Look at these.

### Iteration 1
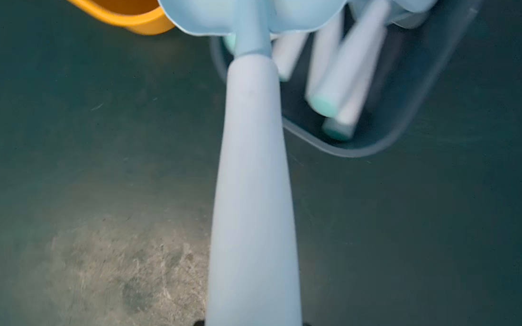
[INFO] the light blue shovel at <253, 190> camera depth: 0.092 meters
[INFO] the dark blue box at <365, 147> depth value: 0.251 meters
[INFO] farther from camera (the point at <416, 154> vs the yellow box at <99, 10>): The point at <416, 154>

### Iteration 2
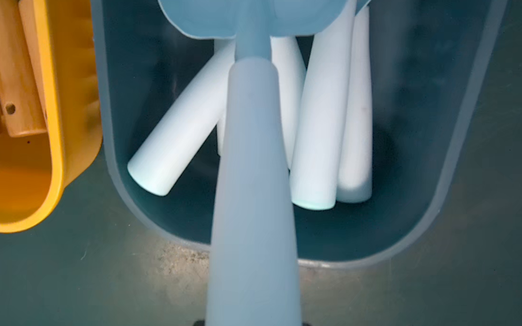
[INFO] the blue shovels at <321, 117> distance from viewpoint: 0.161 meters
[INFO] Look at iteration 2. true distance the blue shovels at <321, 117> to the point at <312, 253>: 0.066 meters
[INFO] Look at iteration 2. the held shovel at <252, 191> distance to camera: 0.088 meters

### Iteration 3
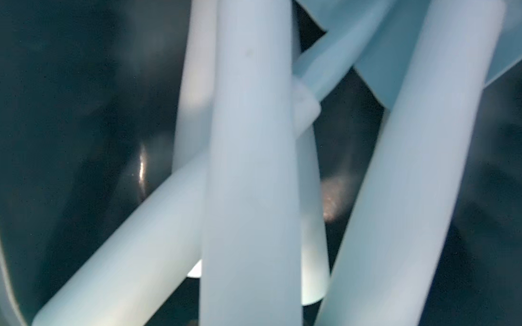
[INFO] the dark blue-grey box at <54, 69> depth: 0.085 meters
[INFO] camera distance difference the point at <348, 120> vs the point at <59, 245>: 0.032 meters
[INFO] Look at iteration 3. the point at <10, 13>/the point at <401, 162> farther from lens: The point at <401, 162>

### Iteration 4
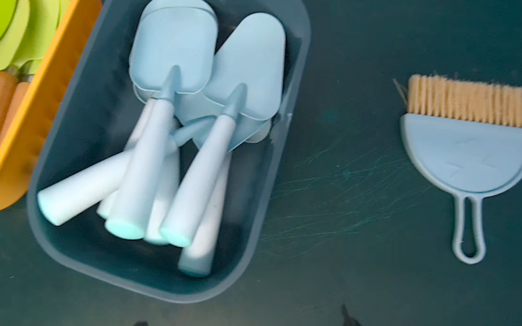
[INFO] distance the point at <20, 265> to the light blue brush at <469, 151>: 0.418 meters
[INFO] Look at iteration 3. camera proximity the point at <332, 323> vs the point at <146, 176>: The point at <332, 323>
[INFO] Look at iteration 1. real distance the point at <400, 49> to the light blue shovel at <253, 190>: 0.274 meters
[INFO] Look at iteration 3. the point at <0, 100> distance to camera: 0.070 meters
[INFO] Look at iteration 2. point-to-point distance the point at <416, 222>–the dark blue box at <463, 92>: 0.057 meters
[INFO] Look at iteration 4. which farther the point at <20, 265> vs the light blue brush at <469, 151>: The light blue brush at <469, 151>
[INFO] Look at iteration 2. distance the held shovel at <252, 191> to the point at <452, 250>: 0.209 meters
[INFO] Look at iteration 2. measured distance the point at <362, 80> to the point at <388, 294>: 0.159 meters
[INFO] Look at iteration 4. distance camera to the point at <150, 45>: 0.277 meters
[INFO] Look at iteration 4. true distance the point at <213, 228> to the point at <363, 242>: 0.136 meters
